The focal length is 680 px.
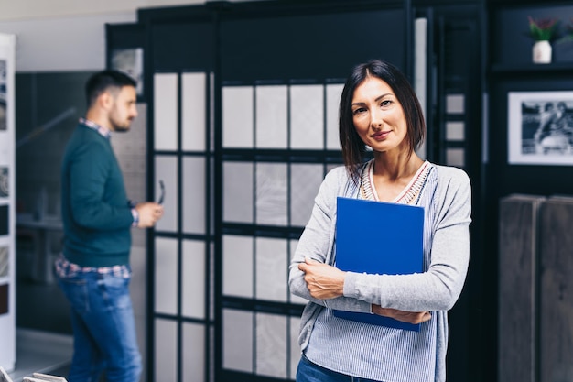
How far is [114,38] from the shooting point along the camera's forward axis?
12.7 ft

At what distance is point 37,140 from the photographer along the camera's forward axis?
14.2ft

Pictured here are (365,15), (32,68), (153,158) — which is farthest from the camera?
(32,68)

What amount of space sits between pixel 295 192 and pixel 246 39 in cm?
74

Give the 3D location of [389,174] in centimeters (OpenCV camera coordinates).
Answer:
(24, -4, 156)

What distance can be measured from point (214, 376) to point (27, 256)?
1.78 m

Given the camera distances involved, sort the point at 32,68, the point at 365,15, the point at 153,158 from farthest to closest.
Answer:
the point at 32,68
the point at 153,158
the point at 365,15

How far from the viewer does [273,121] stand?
3121 mm

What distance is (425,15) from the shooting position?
288cm

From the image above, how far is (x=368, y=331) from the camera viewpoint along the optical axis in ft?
4.95

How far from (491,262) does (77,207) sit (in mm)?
1930

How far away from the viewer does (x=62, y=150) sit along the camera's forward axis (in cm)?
424

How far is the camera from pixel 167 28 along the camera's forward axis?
339 cm

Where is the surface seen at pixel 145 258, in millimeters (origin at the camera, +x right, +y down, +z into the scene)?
(-803, 387, 3873)

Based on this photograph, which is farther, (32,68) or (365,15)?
(32,68)

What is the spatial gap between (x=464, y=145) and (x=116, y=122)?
62.8 inches

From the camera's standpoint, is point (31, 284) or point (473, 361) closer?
point (473, 361)

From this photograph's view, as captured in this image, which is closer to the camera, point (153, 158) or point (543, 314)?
point (543, 314)

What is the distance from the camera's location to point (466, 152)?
121 inches

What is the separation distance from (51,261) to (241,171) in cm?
178

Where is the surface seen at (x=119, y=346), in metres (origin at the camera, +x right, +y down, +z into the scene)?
(-0.73, 0.68, 2.97)

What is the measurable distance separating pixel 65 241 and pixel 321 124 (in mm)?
1279

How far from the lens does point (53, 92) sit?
13.7 feet
